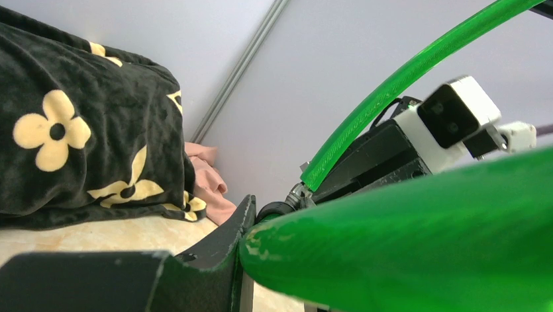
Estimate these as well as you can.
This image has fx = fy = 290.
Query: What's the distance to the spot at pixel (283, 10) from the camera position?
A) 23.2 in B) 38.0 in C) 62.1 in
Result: B)
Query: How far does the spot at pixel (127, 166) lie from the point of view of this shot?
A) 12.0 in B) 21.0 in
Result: B)
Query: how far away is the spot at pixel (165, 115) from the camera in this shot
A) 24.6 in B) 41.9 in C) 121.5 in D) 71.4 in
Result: A)
